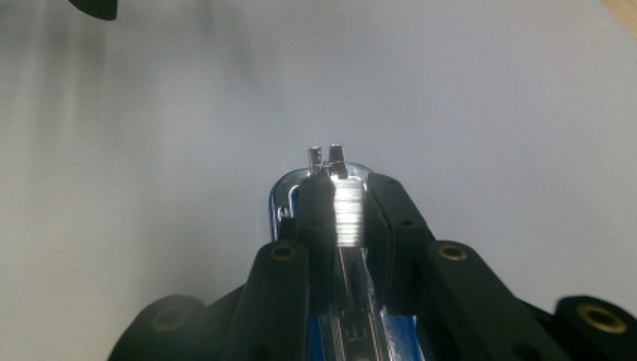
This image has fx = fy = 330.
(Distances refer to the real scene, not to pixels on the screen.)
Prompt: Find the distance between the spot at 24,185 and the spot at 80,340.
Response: 0.094 m

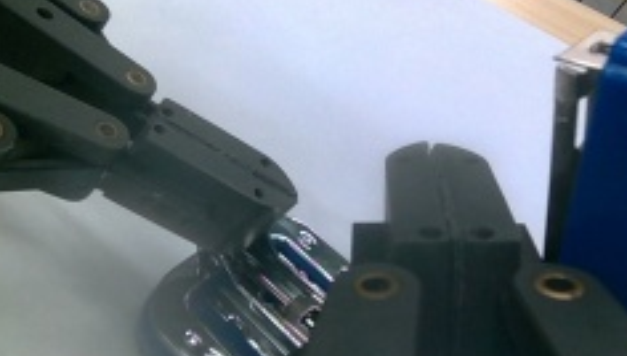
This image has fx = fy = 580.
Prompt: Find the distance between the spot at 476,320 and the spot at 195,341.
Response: 0.098 m

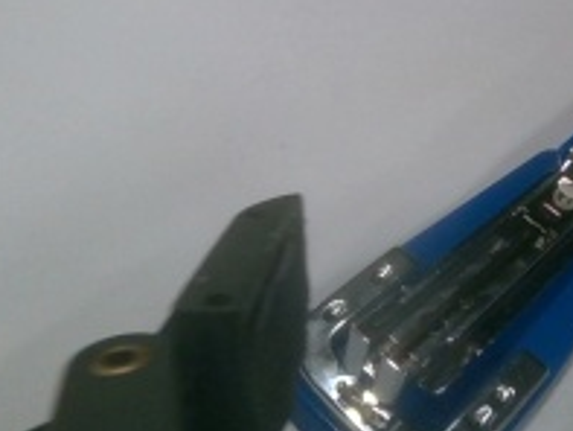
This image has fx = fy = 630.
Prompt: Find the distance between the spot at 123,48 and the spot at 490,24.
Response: 0.162 m

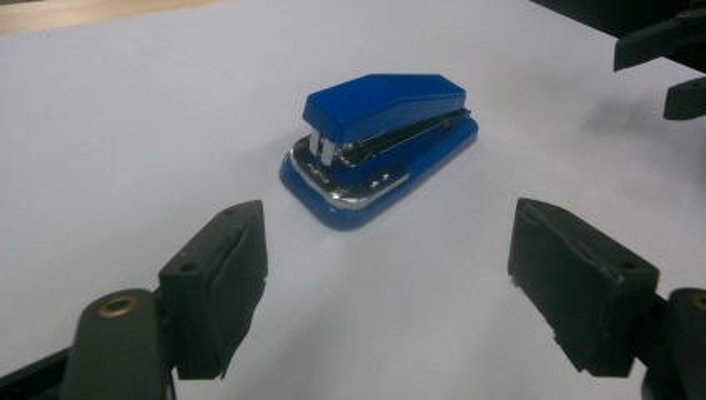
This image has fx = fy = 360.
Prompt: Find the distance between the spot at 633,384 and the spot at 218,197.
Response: 0.201 m

